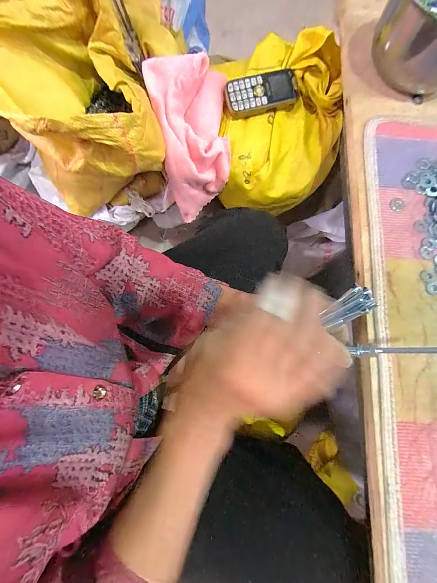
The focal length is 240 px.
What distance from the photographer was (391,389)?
0.285 meters

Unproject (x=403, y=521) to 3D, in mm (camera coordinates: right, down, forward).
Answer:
(202, 251, 261)

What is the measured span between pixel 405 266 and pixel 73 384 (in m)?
0.409

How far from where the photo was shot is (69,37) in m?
0.358

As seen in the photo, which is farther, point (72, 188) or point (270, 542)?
point (72, 188)

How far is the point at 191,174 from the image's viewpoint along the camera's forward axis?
423mm

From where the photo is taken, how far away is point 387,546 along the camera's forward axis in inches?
10.10

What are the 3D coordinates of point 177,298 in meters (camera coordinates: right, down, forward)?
(-0.052, 0.009, 0.303)

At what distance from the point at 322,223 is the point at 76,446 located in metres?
0.533

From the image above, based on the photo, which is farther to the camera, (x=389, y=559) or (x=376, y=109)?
(x=376, y=109)

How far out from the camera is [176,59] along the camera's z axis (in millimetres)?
373

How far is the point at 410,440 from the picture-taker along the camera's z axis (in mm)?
277

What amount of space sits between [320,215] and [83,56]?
50.2 cm

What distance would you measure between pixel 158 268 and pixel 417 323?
34.1 centimetres

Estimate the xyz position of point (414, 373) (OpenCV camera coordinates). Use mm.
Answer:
(238, 100, 290)

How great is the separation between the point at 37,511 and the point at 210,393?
0.126 metres

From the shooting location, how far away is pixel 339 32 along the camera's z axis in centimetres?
41.3

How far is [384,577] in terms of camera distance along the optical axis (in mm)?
252

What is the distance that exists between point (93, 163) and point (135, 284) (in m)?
0.168

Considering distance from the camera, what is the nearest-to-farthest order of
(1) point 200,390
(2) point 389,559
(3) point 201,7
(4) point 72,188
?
(1) point 200,390 < (2) point 389,559 < (4) point 72,188 < (3) point 201,7

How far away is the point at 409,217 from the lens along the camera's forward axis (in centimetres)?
32.9

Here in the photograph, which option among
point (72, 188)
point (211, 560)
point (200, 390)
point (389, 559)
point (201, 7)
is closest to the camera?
point (200, 390)

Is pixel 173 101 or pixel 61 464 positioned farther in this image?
pixel 173 101
